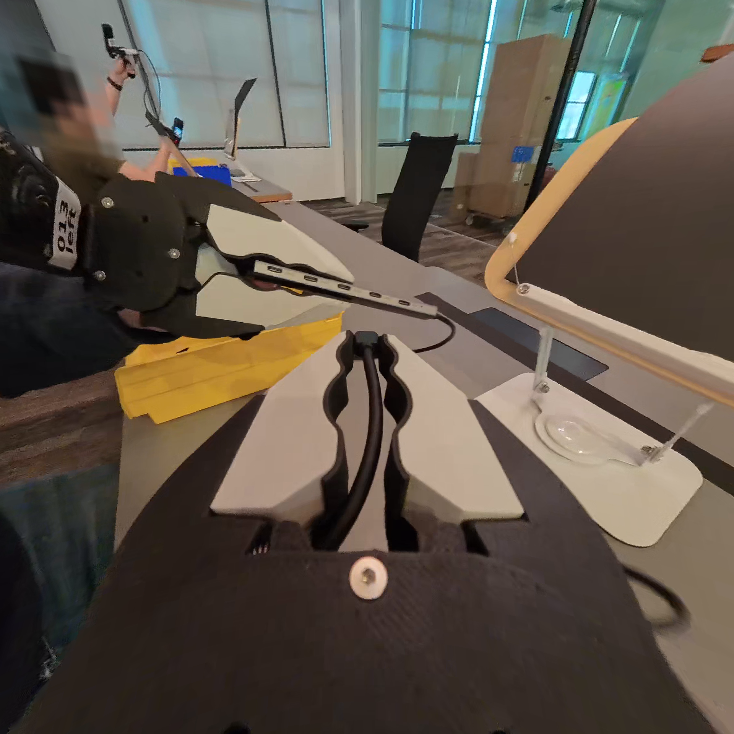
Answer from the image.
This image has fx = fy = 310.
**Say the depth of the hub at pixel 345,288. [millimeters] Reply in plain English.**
Its depth is about 193 mm.

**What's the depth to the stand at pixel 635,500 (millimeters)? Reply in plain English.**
I'd estimate 322 mm.

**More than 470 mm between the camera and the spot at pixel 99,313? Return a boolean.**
False

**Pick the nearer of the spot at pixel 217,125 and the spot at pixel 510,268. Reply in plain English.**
The spot at pixel 510,268 is nearer.

